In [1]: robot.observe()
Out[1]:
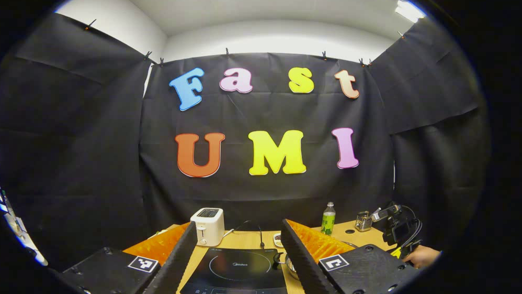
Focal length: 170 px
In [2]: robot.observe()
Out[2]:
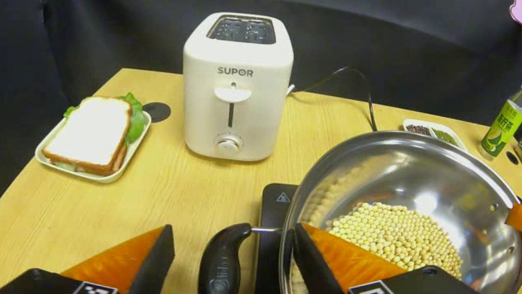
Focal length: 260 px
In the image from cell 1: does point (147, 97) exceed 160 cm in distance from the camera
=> no
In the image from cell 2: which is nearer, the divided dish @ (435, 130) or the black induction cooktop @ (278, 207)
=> Closer: the black induction cooktop
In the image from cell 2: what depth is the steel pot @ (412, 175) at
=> That's 24.1 cm.
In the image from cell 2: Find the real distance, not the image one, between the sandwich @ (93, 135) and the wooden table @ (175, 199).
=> It comes to 13.6 cm.
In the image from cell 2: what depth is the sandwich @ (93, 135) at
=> 26.8 cm, roughly.
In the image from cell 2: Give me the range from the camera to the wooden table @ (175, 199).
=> It's 27.5 cm away.
